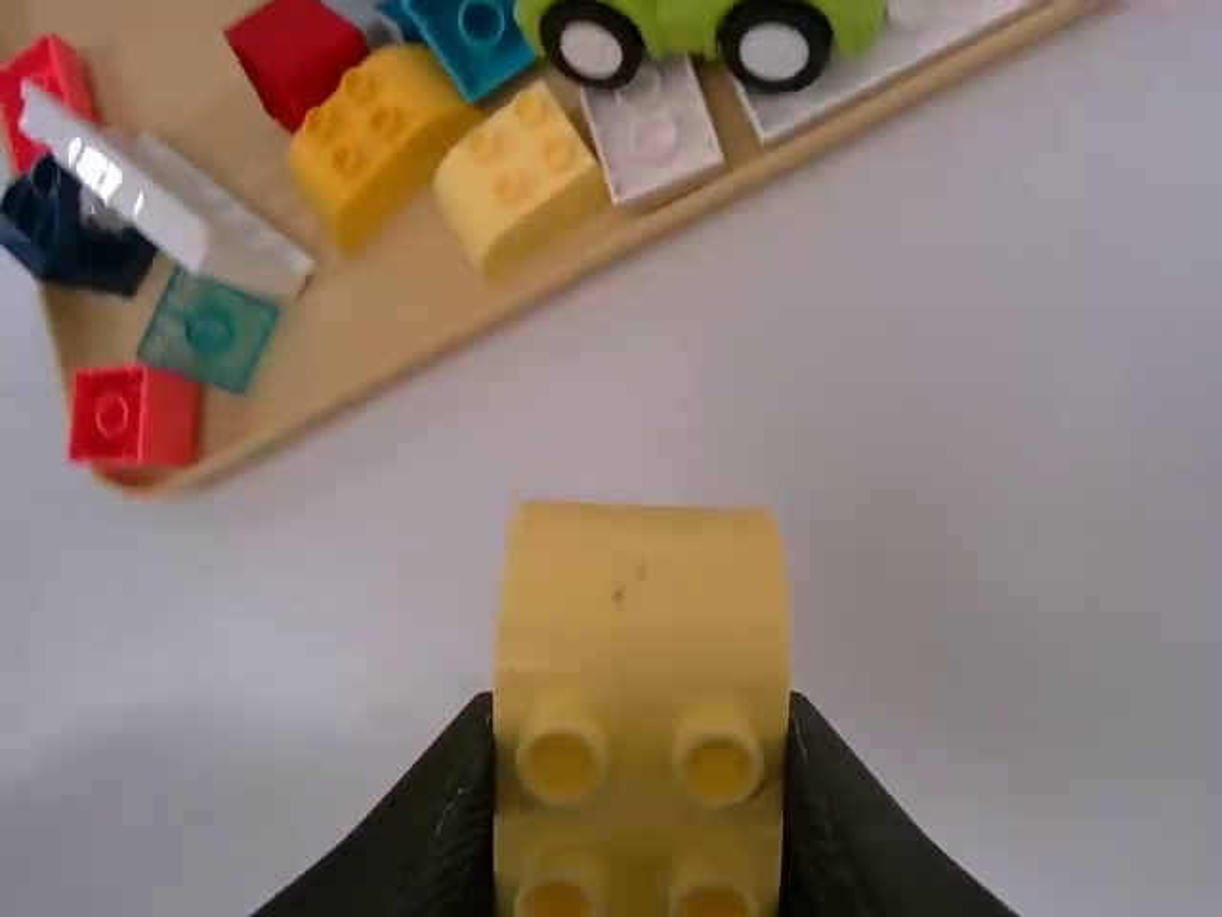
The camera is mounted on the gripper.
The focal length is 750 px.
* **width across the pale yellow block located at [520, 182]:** 4.4 centimeters
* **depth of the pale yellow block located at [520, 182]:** 20.2 centimeters
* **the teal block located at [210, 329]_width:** 3.6 centimeters
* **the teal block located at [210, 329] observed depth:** 24.0 centimeters
